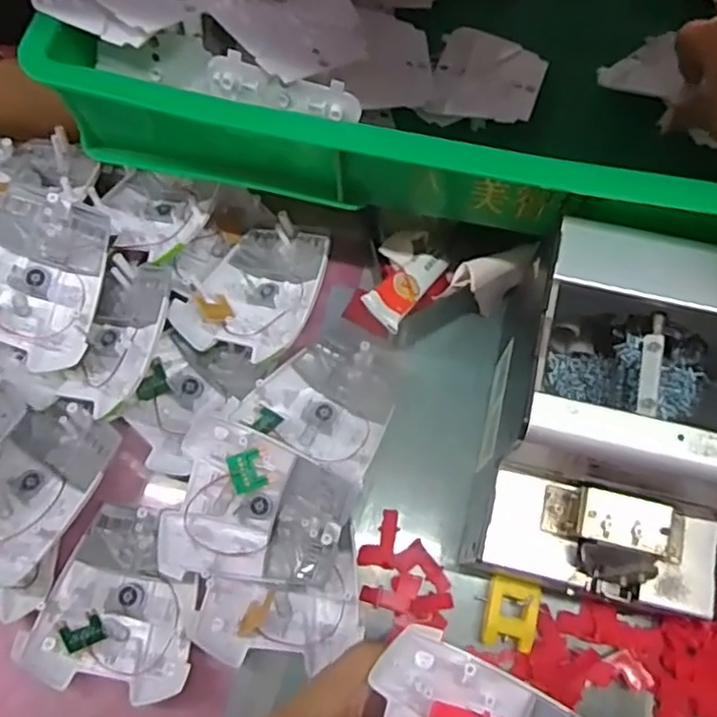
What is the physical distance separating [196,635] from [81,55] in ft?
1.105

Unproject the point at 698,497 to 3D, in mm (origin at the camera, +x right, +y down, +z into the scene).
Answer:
(183, 74, 350)

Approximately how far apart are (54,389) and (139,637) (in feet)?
0.540

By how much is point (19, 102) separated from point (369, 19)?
31.2 centimetres

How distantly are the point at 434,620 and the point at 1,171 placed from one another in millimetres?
448

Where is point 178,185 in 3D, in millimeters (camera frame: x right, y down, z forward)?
(-133, -128, 482)

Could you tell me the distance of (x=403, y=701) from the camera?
301 millimetres

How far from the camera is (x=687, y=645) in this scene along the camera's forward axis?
389 millimetres

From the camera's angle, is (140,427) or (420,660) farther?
(140,427)

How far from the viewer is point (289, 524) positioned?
401 millimetres

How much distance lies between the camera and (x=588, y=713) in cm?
38.9

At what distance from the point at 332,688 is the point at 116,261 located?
0.978ft

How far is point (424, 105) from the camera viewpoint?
0.382 metres

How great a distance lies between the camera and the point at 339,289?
1.607 ft

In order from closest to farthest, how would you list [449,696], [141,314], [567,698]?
[449,696] < [567,698] < [141,314]

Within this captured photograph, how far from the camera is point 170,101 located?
13.68 inches

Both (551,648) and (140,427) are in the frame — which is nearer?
(551,648)

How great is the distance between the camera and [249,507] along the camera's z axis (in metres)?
0.411

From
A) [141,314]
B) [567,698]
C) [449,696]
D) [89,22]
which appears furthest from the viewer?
[141,314]

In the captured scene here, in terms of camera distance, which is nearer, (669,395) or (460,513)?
(669,395)

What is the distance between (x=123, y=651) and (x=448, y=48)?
0.425m

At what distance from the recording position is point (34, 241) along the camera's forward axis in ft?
1.399

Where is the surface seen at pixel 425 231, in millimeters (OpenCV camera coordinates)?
(46, -88, 452)
